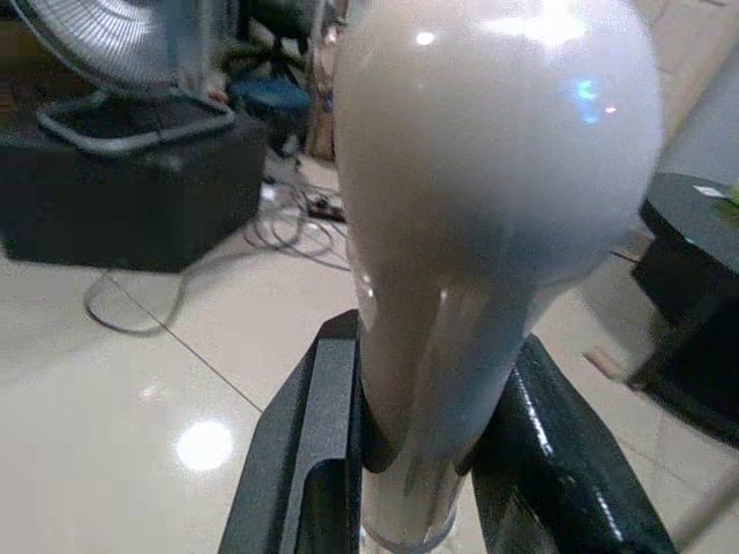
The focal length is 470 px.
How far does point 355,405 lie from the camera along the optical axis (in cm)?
6.5

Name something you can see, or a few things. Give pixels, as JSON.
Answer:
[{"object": "broom handle", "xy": [461, 232]}]

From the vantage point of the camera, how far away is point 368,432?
0.071 metres

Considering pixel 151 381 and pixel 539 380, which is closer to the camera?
pixel 539 380

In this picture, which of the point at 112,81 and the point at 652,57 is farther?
the point at 112,81

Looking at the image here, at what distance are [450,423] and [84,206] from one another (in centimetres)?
105.7

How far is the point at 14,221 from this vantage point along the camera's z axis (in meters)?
0.928

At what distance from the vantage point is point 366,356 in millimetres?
65

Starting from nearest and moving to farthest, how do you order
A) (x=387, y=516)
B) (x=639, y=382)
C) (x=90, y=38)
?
(x=387, y=516), (x=90, y=38), (x=639, y=382)

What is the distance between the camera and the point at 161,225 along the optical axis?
0.982 metres

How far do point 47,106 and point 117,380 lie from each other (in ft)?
1.837

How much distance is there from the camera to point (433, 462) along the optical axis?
0.070 meters

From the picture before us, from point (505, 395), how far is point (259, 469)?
0.113 ft

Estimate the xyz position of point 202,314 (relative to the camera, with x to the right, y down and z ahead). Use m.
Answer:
(-0.367, 0.080, 1.008)

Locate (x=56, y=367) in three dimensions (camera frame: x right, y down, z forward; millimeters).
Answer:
(-572, 162, 840)

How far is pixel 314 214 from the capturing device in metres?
1.397

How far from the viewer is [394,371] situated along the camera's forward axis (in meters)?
0.061

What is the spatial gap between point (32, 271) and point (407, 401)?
1160 mm
